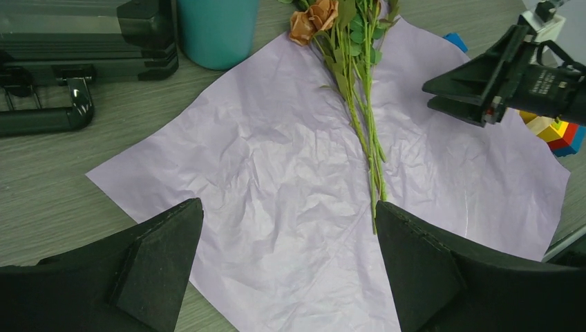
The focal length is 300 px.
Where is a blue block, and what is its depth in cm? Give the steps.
Position in the image: (452, 37)
Edge pixels: (448, 34), (466, 47)
Apparent span = √((466 − 448)² + (47 − 34)²) = 22 px
Real span ≈ 4.1 cm
Distance = focal length × real span ÷ apparent span = 300 × 4.1 ÷ 22 = 55.9 cm
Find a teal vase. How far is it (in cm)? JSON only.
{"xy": [216, 21], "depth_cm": 32.6}
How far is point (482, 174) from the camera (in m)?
0.48
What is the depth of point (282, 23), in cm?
46.4
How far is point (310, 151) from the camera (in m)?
0.42
